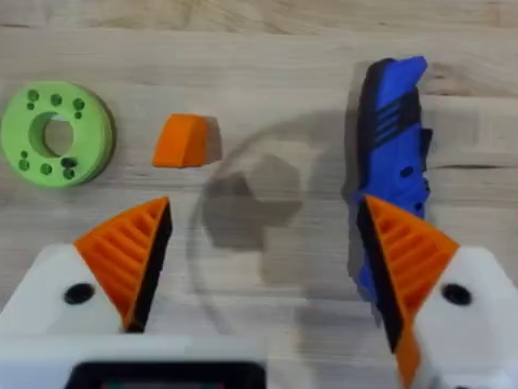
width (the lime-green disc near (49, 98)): 9.0 cm
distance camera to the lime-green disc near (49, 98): 32.1 cm
